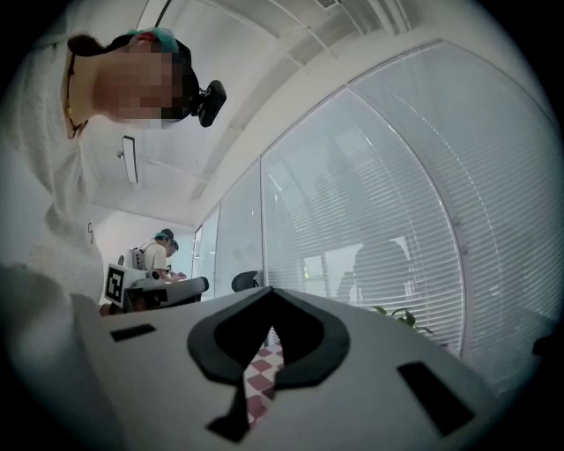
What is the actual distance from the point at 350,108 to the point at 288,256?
1.10 meters

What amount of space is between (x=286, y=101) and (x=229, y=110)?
37.53 inches

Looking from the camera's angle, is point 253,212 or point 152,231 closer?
point 253,212

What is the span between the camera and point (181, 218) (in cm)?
334.2

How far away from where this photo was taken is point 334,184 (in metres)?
0.70

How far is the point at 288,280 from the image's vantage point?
32.04 inches

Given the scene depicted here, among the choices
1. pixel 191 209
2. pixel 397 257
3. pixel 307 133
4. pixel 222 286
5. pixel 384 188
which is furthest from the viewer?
pixel 191 209

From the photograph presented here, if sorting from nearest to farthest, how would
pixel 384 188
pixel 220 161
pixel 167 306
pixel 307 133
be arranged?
1. pixel 167 306
2. pixel 384 188
3. pixel 307 133
4. pixel 220 161

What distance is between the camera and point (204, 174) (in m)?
2.92

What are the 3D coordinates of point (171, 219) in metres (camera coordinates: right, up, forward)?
(-2.891, 0.105, 3.140)

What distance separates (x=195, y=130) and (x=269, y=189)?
80.13 inches

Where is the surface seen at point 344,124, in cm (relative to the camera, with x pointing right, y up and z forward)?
(44.8, 65.0, 69.8)

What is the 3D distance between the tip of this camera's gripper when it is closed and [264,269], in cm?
92.8

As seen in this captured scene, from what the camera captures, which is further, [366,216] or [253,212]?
[253,212]

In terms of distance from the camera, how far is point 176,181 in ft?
9.61

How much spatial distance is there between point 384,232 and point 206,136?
2.82m

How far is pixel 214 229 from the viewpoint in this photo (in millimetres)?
2067

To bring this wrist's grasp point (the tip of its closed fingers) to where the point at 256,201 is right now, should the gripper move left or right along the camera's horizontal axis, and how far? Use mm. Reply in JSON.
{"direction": "left", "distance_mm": 186}

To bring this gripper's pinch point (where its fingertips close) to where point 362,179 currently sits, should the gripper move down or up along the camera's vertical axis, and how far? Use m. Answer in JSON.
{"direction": "up", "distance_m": 0.278}

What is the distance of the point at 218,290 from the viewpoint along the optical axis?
1.55 meters

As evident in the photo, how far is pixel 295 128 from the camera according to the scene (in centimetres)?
105.5

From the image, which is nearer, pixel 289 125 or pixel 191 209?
pixel 289 125

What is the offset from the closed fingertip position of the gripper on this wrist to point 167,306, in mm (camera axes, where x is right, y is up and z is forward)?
(-154, -71, 40)

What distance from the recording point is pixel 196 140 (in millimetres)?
2031

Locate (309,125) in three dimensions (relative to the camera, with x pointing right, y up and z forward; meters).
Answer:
(0.278, 0.805, 0.930)

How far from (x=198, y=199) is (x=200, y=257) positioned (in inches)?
82.50

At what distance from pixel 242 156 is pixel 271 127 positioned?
2.057ft
